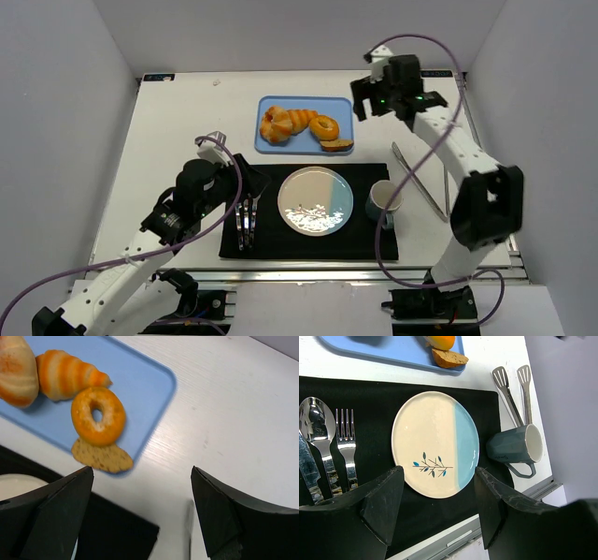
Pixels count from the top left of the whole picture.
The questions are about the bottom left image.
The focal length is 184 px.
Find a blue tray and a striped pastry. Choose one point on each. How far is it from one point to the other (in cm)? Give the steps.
Blue tray: at (140, 388), depth ≈ 33.4 cm
Striped pastry: at (65, 375), depth ≈ 28.7 cm
Difference in the image plane ≈ 11.7 cm
Depth difference = 33.4 - 28.7 = 4.7 cm
Straight-line distance = sqrt(difference in the image plane^2 + depth difference^2) = sqrt(11.7^2 + 4.7^2) = 12.6 cm
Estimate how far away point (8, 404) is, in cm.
32.3
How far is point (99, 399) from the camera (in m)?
0.296
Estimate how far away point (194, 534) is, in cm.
32.8
